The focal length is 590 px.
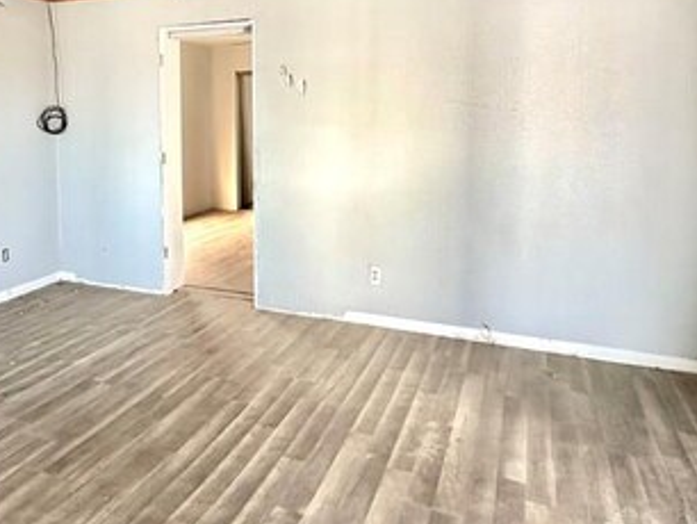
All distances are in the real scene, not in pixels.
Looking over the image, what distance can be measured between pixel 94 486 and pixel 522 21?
10.7 feet

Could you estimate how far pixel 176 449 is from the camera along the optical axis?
104 inches

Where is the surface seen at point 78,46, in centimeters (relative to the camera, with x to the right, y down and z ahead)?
(-223, -177, 433)

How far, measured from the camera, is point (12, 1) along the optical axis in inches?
155

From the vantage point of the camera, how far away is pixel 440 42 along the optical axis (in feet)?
11.9

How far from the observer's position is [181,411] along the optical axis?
295 centimetres

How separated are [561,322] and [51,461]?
2919 millimetres

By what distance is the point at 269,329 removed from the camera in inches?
160

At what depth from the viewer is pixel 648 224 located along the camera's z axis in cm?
359

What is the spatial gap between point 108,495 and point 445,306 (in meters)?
2.40

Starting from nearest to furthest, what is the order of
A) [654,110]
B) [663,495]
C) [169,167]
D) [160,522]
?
1. [160,522]
2. [663,495]
3. [654,110]
4. [169,167]

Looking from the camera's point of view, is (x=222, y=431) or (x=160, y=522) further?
(x=222, y=431)

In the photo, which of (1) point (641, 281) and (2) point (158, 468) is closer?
(2) point (158, 468)

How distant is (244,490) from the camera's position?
2401 mm

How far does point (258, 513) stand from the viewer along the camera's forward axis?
7.49ft

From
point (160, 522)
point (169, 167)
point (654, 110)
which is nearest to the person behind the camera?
point (160, 522)

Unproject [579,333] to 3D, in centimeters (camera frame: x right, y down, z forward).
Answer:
(133, 38, 387)

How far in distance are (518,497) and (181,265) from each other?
323 centimetres

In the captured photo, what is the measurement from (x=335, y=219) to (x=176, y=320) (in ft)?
4.38

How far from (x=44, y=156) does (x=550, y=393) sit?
4.06 m

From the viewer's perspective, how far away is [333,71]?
152 inches

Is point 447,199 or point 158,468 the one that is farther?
point 447,199

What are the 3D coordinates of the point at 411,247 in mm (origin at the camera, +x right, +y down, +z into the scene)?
(379, -133, 4014)
